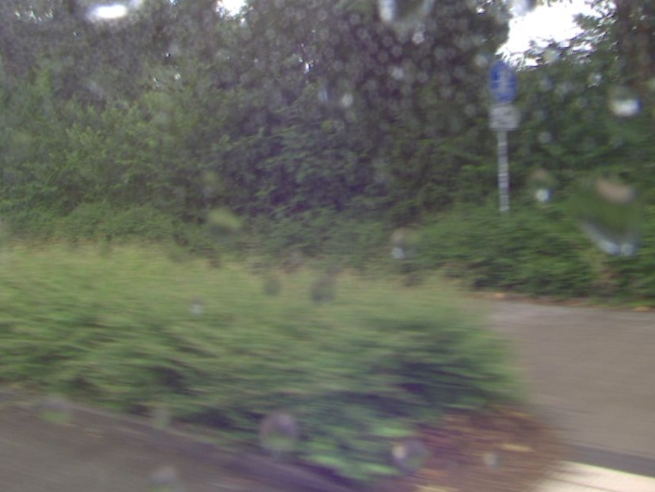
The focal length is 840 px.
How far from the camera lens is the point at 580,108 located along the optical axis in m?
12.6

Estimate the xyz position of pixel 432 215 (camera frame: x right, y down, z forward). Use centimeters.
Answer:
(167, -47, 1347)

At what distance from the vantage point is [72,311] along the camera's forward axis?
6.46 m

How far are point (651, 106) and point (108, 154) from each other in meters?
10.3

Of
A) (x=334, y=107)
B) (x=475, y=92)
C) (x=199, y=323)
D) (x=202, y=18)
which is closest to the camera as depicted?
(x=199, y=323)

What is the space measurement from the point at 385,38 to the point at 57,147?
7.76 meters

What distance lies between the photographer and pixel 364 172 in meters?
14.1

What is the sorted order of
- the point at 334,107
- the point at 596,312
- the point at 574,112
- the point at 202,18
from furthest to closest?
the point at 334,107 > the point at 202,18 > the point at 574,112 > the point at 596,312

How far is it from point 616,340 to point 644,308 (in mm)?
1915

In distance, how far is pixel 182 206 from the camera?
15471 millimetres

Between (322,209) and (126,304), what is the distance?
26.0 ft

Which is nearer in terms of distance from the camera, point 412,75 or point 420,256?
point 420,256

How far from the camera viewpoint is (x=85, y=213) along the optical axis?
16474 millimetres

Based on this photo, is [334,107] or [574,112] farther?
[334,107]

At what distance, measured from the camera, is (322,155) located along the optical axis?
14.3m

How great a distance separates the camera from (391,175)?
14.4 m

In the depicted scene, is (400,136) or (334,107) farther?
(334,107)

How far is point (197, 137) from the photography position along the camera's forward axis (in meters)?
15.0

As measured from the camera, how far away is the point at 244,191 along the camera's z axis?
1500cm

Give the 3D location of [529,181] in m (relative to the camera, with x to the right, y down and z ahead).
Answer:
(2.92, -0.91, 12.22)

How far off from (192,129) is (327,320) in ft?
34.3

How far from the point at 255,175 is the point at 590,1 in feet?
31.6

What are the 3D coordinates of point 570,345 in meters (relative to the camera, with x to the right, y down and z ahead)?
(2.27, 0.88, 8.01)
